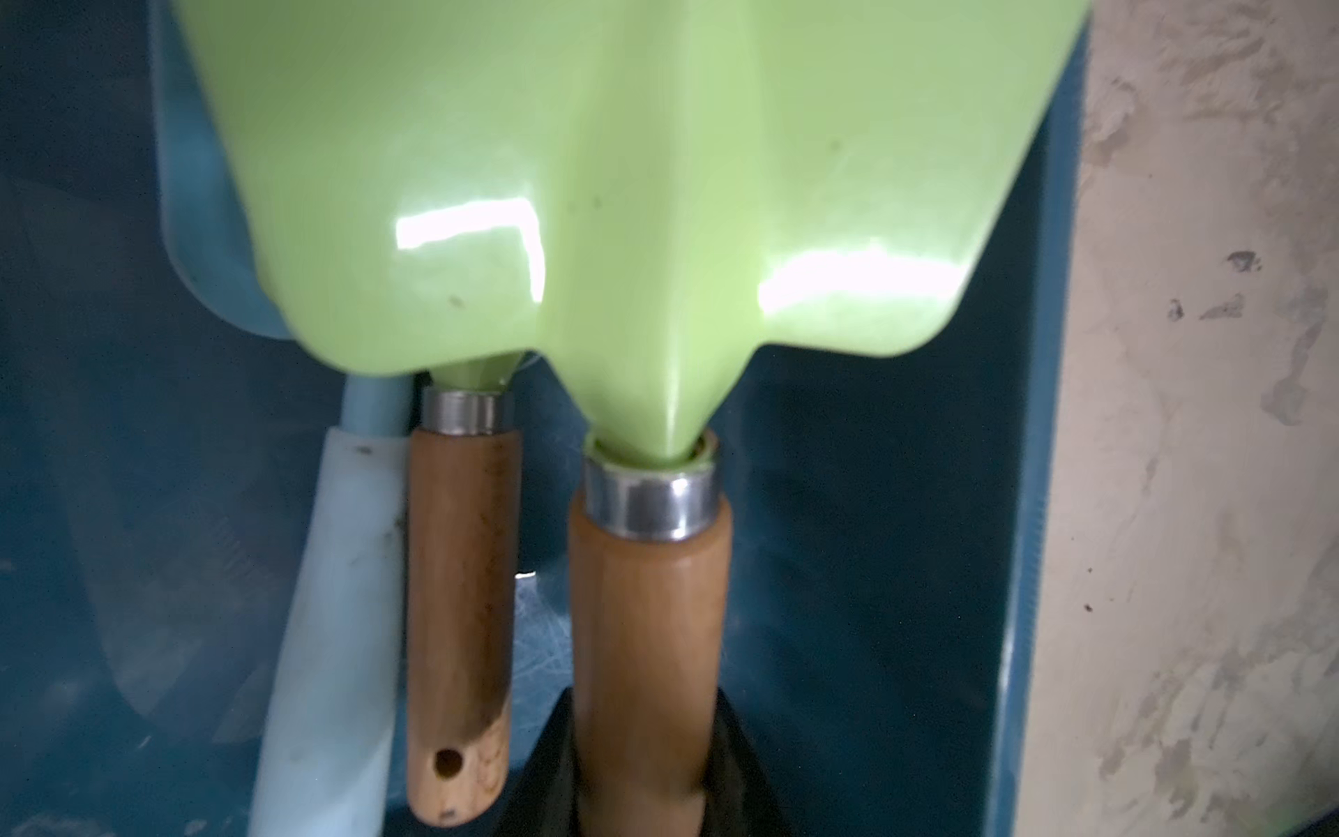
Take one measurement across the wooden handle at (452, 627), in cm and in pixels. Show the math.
Actual size ~ 2.1 cm
Opposite edges: (407, 627), (513, 629)
Apparent size = sqrt((513 - 407)**2 + (629 - 627)**2) = 106 px
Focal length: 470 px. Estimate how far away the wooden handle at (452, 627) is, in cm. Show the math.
Depth = focal length * actual size / apparent size = 470 * 2.1 / 106 = 9.3 cm
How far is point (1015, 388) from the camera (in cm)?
7.2
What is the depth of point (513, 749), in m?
0.137
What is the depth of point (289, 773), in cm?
9.3
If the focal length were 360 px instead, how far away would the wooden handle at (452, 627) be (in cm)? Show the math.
Depth = focal length * actual size / apparent size = 360 * 2.1 / 106 = 7.1 cm
